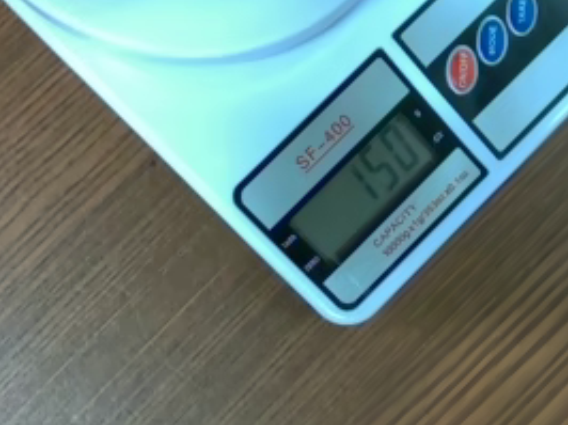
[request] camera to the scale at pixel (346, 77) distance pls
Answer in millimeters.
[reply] 221mm
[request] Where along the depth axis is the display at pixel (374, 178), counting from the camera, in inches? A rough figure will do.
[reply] 9in
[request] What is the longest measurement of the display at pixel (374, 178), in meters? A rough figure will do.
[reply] 0.05m
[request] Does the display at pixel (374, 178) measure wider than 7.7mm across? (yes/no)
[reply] yes
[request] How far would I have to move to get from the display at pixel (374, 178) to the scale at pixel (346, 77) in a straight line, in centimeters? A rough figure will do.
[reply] 3cm
